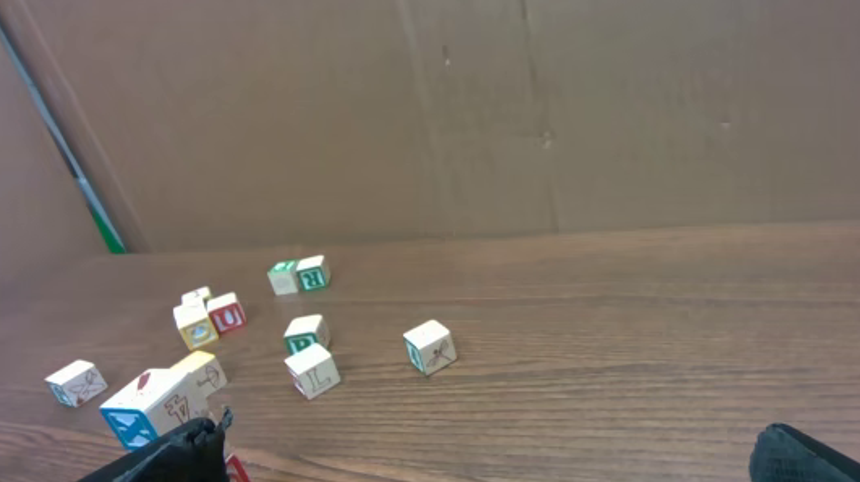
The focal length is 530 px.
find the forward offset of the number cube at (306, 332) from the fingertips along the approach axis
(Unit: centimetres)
about 33.1 cm

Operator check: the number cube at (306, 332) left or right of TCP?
left

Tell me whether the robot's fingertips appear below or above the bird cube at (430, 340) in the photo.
below

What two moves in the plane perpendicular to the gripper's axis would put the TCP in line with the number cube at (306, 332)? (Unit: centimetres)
left by 17.9 cm and down by 18.9 cm

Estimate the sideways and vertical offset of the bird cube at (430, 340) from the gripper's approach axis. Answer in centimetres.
left by 6.0 cm and down by 16.7 cm

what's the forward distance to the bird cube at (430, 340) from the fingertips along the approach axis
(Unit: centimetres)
about 28.6 cm

